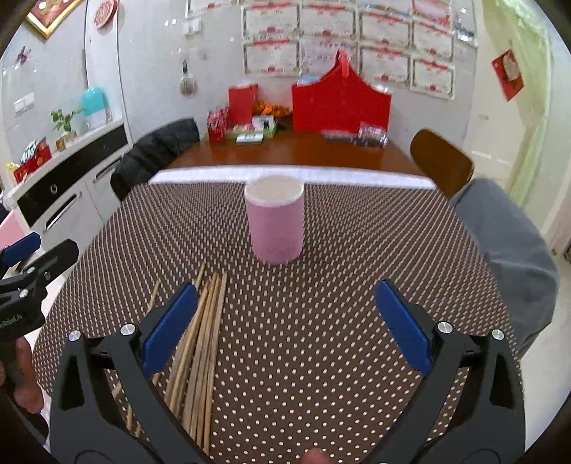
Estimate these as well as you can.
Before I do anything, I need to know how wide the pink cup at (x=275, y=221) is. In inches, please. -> 3
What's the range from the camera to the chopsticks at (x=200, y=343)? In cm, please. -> 22
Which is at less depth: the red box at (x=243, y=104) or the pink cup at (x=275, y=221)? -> pink cup
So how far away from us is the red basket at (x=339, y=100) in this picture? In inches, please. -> 30
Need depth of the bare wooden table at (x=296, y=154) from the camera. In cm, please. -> 68
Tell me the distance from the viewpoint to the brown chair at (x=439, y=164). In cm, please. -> 71
